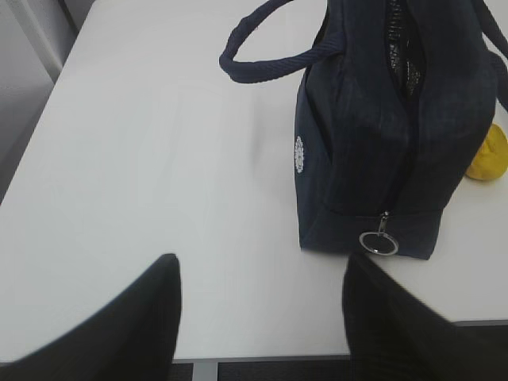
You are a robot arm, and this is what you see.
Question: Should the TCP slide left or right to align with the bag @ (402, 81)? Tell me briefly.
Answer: To grasp the bag @ (402, 81), the jaws have to slide right.

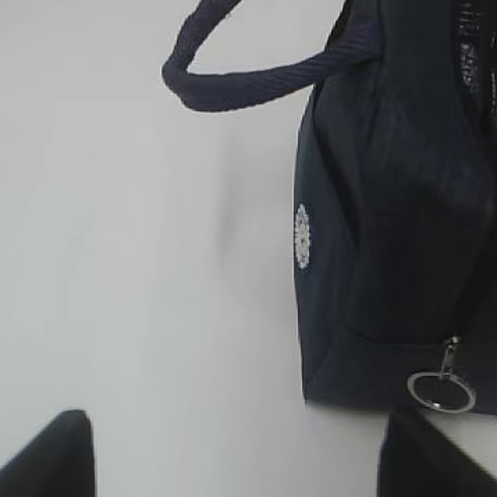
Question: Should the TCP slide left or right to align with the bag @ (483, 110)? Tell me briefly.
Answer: To grasp the bag @ (483, 110), the jaws have to slide right.

